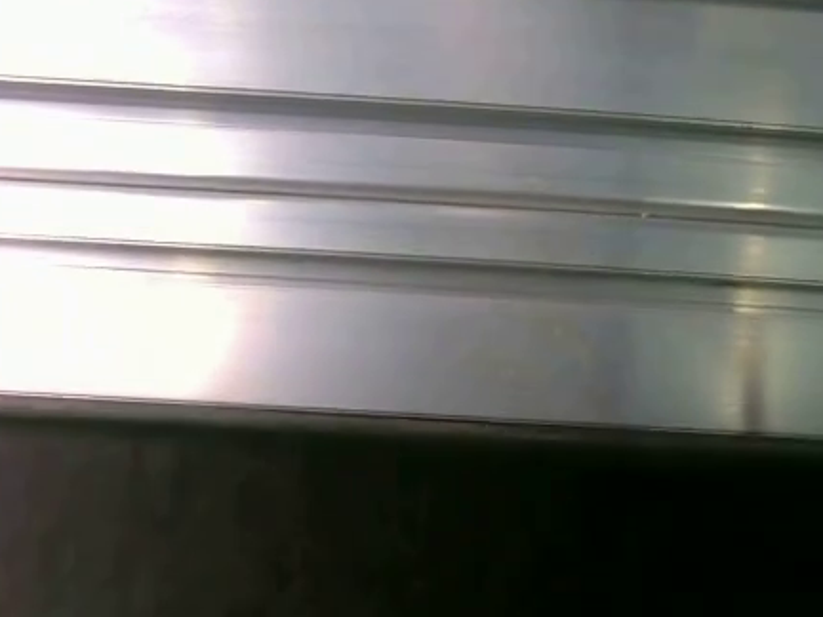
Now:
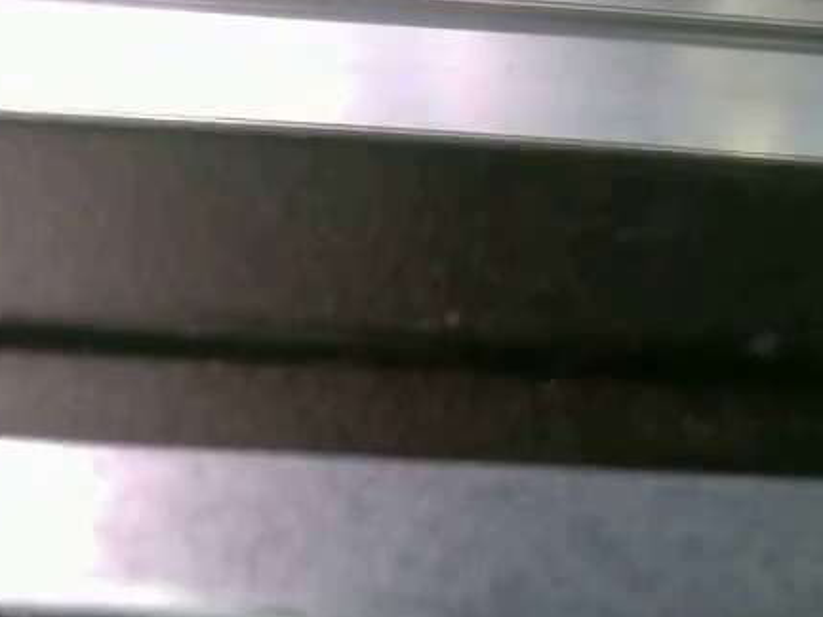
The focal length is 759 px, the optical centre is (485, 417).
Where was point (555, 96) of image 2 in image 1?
[571, 62]
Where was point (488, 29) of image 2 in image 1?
out of view
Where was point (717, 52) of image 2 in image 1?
[747, 12]
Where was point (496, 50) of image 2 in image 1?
[507, 11]
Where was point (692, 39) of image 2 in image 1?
out of view
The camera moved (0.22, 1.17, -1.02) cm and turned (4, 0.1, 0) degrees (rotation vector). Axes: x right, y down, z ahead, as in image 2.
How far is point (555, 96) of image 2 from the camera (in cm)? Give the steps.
Match in image 1: (571, 62)
Lens distortion: small
Without the rotation = (571, 62) rotated by (-4, -0.1, 0) degrees = (567, 125)
Disparity in y = 125 − 96 = 29 px
Pixels from centre = 125 − 417 = -292 px
Depth = (focal length × move down − pixels from centre × move ahead) / disparity = (759 × 1.17 − (-292) × (-1.02)) / 29 = (888.03 − 297.84) / 29 = 590.19 / 29 = 20.4 cm
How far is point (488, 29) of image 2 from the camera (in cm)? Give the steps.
Match in image 1: out of view, so can't triangulate
Depth by eye ≈ 20.9 cm
